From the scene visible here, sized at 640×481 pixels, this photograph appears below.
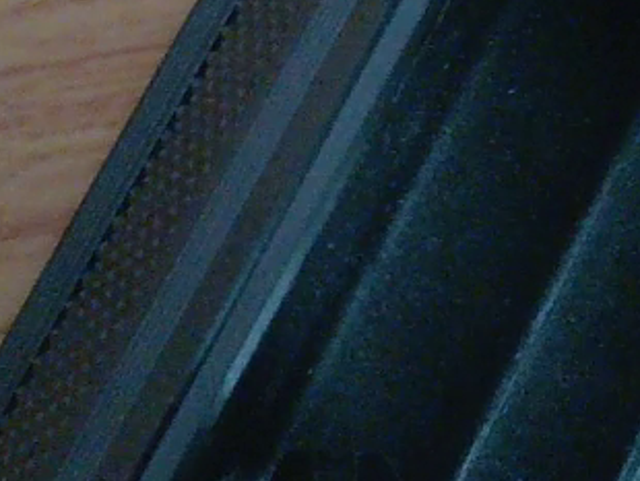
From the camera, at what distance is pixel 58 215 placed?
82 mm

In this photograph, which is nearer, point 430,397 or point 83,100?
point 83,100

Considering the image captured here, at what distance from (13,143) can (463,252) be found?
2.39 inches

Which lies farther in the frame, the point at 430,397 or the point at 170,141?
the point at 430,397

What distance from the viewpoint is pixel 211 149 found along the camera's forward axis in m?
0.074

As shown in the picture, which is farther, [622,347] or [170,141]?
[622,347]

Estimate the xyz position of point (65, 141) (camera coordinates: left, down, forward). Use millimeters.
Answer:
(25, -10, 80)

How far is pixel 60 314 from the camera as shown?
78 mm

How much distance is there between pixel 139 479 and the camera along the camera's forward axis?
0.206 feet

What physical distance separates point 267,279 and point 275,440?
0.136ft

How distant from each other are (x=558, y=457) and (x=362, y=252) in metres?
0.046

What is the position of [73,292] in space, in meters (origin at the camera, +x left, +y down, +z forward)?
(0.024, 0.005, 0.078)

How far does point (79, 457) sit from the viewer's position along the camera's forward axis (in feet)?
0.216

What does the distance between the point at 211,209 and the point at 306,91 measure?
13mm

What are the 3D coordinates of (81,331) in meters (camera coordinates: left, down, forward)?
(0.022, 0.008, 0.075)

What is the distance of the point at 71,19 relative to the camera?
0.255 ft

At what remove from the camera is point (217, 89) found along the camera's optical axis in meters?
0.078

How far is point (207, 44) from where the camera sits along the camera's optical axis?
0.269 ft

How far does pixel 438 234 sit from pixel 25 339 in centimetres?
5.5

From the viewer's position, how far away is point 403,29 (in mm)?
70
